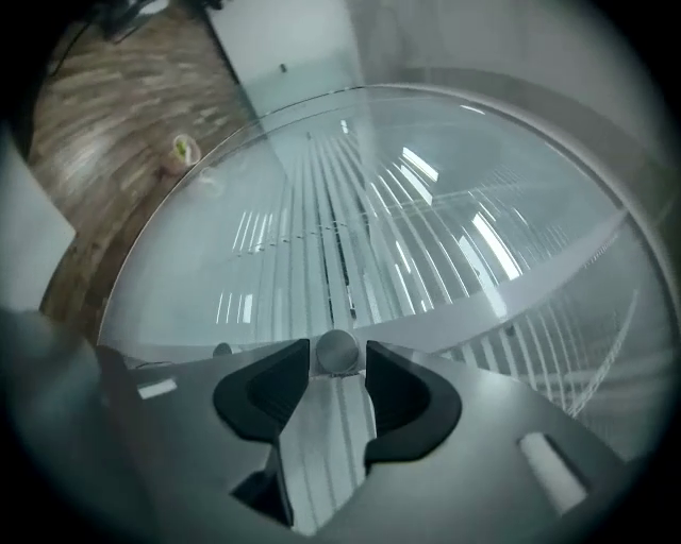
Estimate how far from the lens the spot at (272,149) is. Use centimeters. 50.4 centimeters
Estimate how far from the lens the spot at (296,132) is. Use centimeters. 56.6 centimeters
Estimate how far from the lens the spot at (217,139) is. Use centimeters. 136.0 centimeters
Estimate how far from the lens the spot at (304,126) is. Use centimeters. 58.5 centimeters
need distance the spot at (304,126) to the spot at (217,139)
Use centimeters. 182.2 centimeters
